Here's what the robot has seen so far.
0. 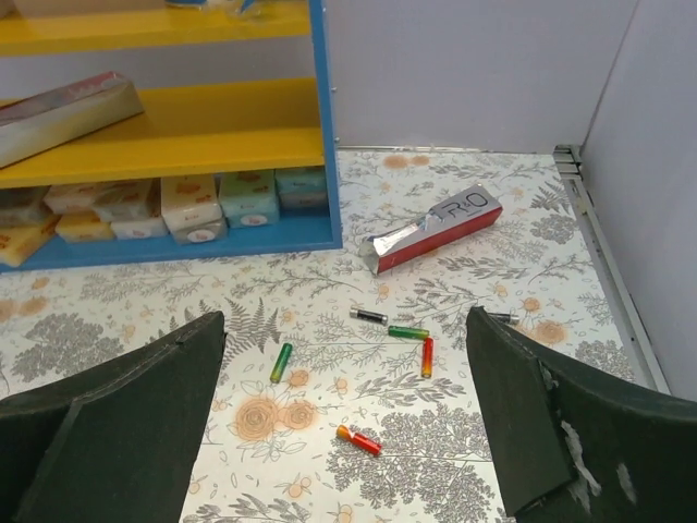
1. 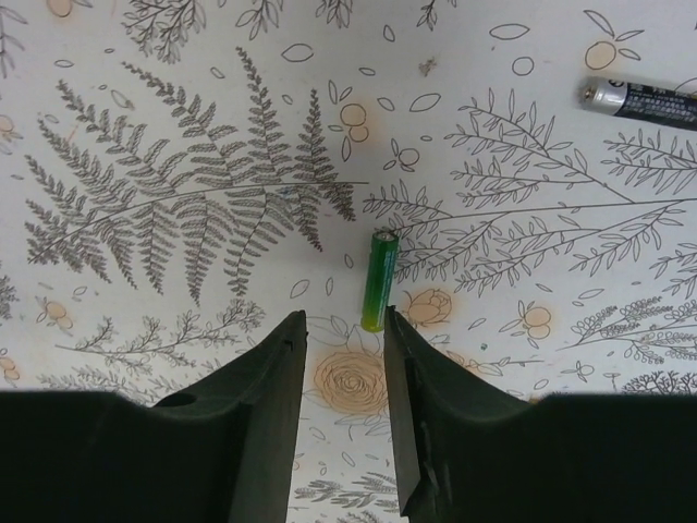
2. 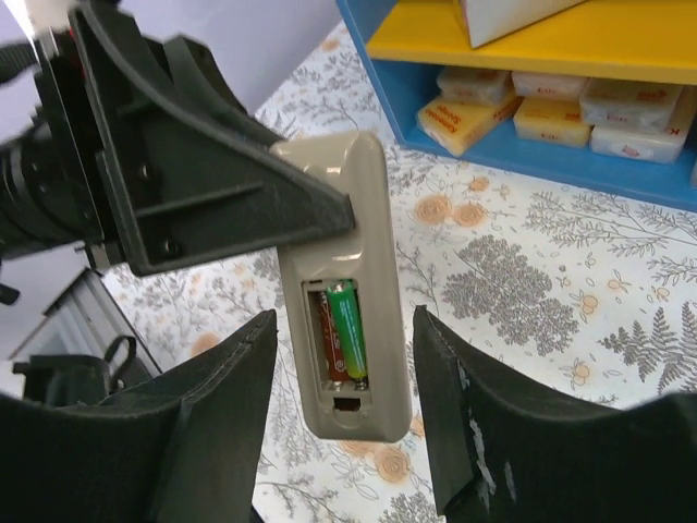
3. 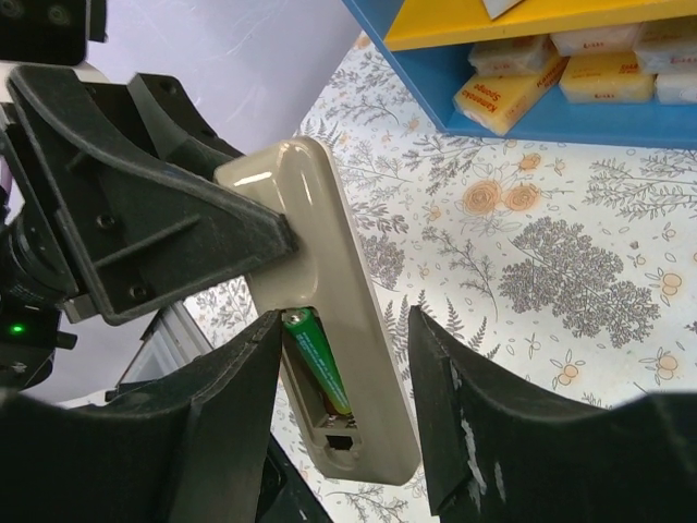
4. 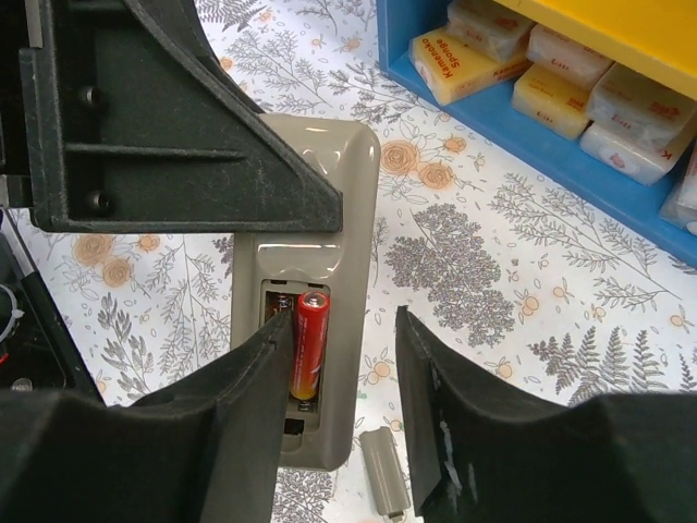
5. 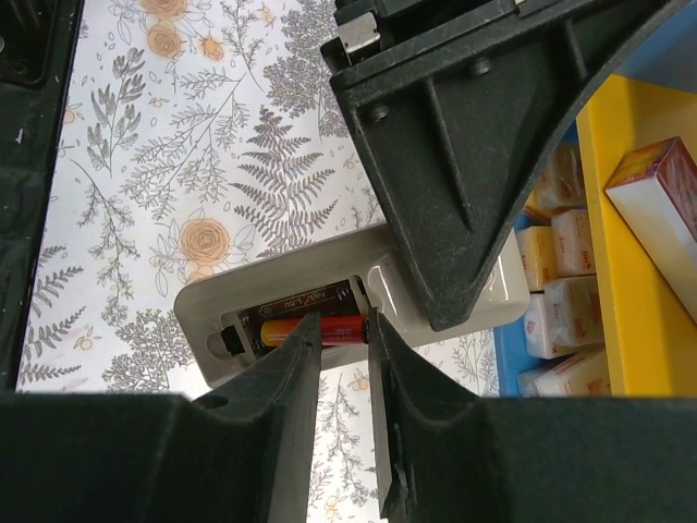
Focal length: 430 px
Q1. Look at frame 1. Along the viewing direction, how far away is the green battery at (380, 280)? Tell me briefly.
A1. Roughly 169 mm from the viewpoint.

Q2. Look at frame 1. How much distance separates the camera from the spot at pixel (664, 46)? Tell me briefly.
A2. Close to 126 mm.

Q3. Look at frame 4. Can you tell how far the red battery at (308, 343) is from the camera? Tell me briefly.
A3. 145 mm or so.

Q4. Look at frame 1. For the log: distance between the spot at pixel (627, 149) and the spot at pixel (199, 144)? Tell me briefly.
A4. It comes to 150 mm.

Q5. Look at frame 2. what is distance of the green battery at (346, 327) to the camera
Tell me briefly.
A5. Approximately 169 mm.

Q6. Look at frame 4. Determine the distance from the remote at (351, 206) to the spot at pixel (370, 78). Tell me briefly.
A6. Estimated: 351 mm.

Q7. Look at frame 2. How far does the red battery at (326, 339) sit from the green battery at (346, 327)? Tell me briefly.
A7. They're about 15 mm apart.

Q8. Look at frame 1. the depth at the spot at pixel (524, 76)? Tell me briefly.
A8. I'd say 135 mm.

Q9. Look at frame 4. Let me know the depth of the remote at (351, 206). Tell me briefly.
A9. The camera is 141 mm from the remote at (351, 206).

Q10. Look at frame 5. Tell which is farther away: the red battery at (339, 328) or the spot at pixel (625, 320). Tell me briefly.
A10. That would be the spot at pixel (625, 320).

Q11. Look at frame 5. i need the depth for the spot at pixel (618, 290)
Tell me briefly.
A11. It's roughly 351 mm from the lens.

